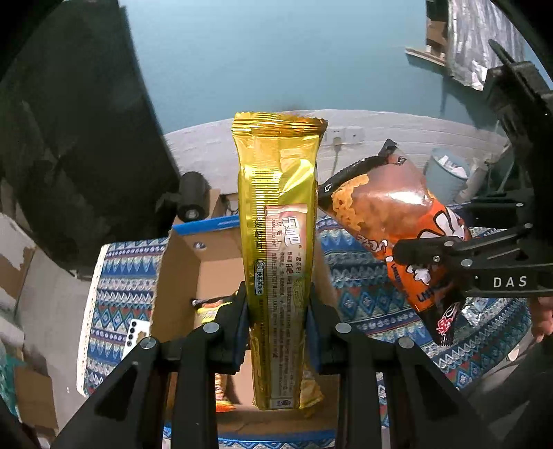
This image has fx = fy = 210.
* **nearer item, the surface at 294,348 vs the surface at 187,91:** surface at 294,348
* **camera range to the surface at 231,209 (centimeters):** 101
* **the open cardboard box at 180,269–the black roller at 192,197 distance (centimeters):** 54
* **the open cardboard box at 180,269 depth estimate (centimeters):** 32
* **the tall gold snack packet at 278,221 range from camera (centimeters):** 9
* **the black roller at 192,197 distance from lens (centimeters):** 79
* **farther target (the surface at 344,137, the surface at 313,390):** surface at 344,137
